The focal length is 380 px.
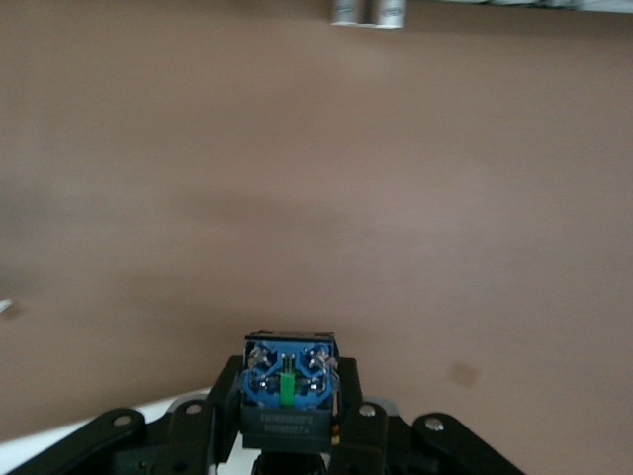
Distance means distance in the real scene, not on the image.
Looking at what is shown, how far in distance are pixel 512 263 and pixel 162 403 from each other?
1.475 ft

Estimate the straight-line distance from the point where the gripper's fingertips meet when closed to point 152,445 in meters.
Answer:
0.07

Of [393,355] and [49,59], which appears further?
[49,59]

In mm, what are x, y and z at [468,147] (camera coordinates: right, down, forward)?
(182, -111, 465)

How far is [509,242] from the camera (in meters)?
0.45

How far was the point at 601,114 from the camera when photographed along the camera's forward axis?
457mm

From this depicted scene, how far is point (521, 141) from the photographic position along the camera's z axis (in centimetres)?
46.1

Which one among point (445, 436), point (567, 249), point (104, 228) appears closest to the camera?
point (445, 436)

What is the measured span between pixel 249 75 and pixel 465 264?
1.182ft

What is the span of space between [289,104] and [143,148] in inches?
7.80

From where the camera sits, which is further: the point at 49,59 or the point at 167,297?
the point at 49,59

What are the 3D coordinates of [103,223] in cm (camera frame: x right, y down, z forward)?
(-27.9, -2.1, 49.2)

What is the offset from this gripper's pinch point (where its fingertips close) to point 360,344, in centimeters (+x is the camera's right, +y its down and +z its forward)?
(6.0, 6.6, 29.1)

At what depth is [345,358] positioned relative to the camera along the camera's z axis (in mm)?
155

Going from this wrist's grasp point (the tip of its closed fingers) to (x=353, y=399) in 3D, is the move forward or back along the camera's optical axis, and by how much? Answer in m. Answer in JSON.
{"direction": "back", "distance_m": 0.039}

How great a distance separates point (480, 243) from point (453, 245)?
3.1 centimetres

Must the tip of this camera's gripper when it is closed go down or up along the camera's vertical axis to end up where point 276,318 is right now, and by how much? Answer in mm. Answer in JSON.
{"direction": "down", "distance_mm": 36}

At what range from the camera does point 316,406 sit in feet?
0.43

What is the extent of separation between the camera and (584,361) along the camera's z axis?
435 millimetres

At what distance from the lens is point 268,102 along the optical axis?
48.9 cm

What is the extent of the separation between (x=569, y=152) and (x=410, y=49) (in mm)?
230

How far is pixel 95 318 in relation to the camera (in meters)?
0.48

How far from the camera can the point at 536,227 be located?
45.1cm

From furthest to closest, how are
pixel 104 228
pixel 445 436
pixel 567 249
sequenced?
pixel 104 228, pixel 567 249, pixel 445 436

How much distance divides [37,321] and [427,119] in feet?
1.83

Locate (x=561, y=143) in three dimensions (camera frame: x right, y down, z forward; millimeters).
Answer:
(292, -115, 457)
